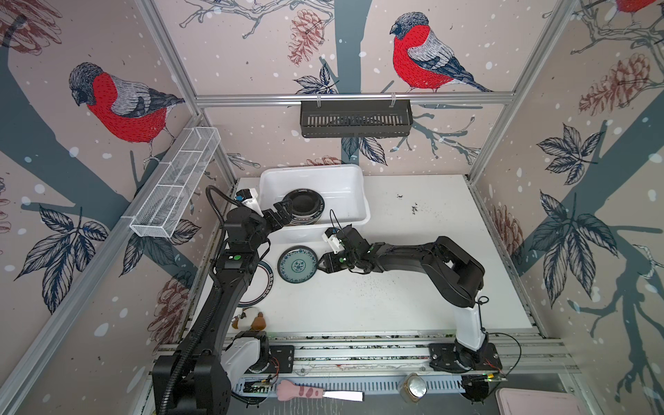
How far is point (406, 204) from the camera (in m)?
1.165
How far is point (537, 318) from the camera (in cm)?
86.4
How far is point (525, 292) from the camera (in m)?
0.930
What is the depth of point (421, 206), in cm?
113.9
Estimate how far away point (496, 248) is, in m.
1.015
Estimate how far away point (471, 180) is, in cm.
128.0
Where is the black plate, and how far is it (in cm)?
(309, 199), 111.4 cm
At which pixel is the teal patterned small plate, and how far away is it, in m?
(297, 264), 0.951 m
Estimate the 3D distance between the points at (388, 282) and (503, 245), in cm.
54.4
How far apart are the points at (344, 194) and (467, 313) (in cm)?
72.7
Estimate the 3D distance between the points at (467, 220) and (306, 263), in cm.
70.8
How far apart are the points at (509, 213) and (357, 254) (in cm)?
68.8
